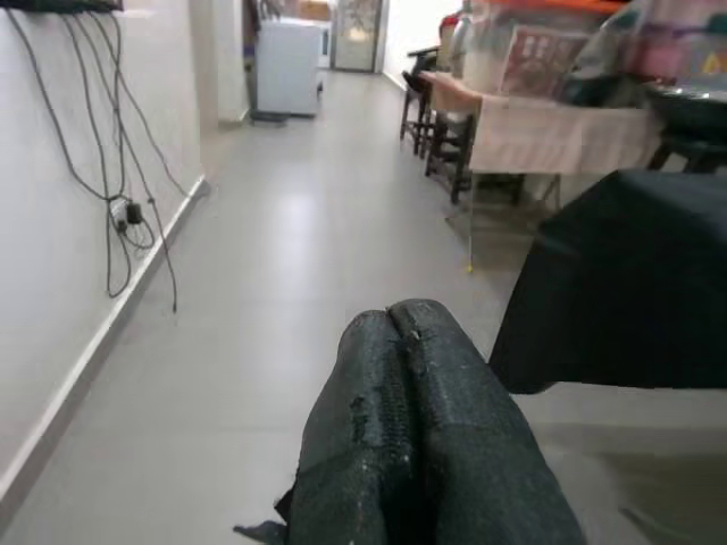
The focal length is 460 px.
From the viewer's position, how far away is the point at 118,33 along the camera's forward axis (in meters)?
1.192

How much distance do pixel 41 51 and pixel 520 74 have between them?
3.780 feet

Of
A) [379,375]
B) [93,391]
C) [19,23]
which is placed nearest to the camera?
[379,375]

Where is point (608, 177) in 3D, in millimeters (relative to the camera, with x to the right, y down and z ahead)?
(389, -154, 765)

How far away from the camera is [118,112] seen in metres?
1.214

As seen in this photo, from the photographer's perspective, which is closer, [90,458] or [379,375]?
[379,375]

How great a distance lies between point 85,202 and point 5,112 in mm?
307

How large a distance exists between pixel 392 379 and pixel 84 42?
126.7 centimetres

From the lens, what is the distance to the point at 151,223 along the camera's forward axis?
1.537 m

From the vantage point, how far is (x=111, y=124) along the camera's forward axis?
1183 mm

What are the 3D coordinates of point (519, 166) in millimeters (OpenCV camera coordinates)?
(454, -322, 1426)

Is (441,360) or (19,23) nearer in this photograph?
(441,360)

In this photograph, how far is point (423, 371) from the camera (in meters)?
0.071

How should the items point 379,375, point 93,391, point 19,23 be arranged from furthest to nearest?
point 93,391
point 19,23
point 379,375

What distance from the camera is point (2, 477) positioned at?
0.858m

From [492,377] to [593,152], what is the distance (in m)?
1.553

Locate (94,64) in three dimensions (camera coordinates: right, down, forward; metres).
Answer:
(-0.644, -0.480, 1.072)

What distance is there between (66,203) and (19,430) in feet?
1.534

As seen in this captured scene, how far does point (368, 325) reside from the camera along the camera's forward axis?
3.30 inches

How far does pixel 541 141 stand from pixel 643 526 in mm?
1011

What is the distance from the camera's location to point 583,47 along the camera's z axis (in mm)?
1299

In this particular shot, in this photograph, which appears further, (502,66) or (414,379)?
(502,66)

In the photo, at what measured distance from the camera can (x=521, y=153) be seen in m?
1.408
